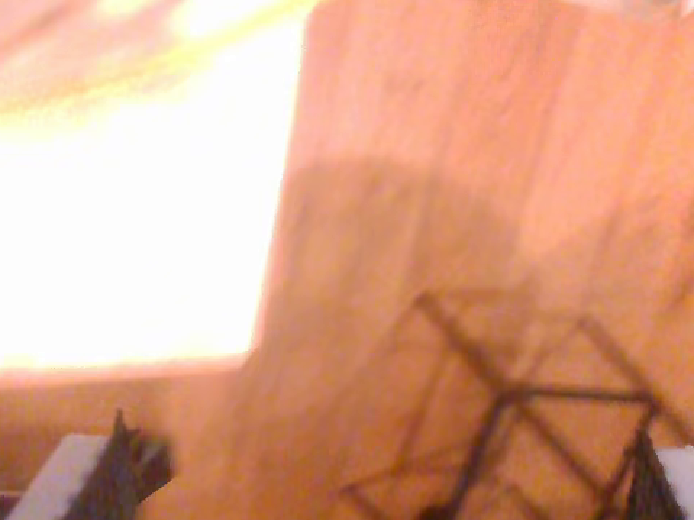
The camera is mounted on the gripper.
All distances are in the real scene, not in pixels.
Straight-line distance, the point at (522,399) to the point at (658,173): 11.2 centimetres.
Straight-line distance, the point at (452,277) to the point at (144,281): 11.8 centimetres.
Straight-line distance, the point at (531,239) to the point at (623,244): 5.1 centimetres.
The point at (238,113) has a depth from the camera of 26.4 centimetres.
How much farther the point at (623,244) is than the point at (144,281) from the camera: 8.5 centimetres.
